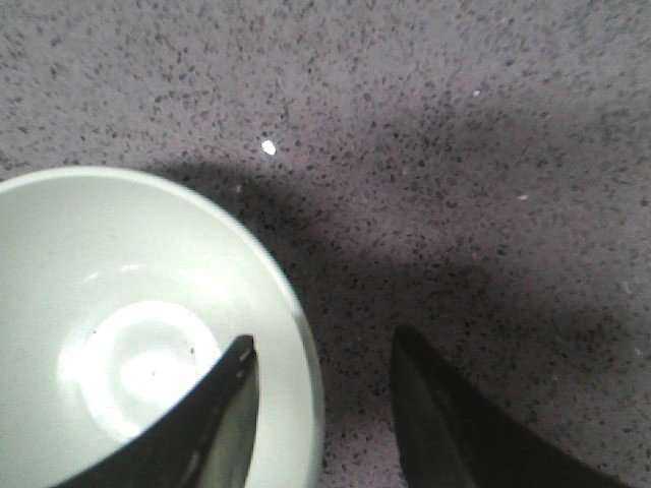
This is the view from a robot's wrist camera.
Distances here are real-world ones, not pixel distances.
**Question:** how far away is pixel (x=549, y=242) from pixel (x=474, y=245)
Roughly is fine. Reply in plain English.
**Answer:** Roughly 3 centimetres in a straight line.

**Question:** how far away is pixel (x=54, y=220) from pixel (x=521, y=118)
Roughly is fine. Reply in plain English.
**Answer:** Roughly 17 centimetres in a straight line.

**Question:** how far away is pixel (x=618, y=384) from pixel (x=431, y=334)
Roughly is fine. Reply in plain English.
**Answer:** Roughly 7 centimetres in a straight line.

